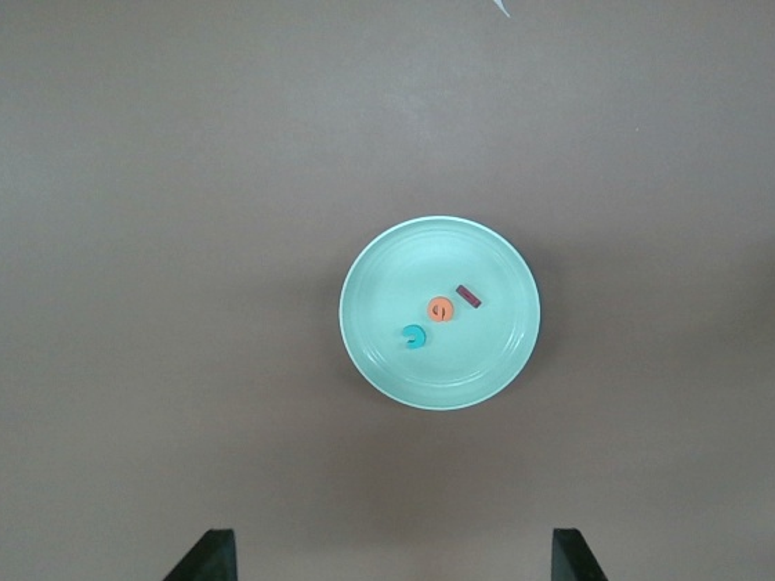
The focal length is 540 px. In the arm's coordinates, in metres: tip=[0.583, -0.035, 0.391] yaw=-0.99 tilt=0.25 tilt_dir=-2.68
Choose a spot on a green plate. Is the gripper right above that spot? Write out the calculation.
Green plate: pixel (473, 353)
Spot straight below the gripper: (429, 272)
Error right in the picture ≈ 0.044 m
Error up in the picture ≈ -0.085 m
Picture right, in the arm's axes = (cos(yaw), sin(yaw)) = (cos(-0.99), sin(-0.99)) = (0.549, -0.836)
Picture up, in the arm's axes = (-sin(yaw), cos(yaw)) = (0.836, 0.549)
Move = error right * picture right + error up * picture up = 0.044 * (0.549, -0.836) + (-0.085) * (0.836, 0.549) = (-0.047, -0.083) m
Goal = tip + move = (0.583, -0.035) + (-0.047, -0.083) = (0.536, -0.118) m
Length of the move = sqrt((-0.047)^2 + (-0.083)^2) = 0.095 m
Lined up (within 0.02 m)? 0.095 >= 0.02, so no
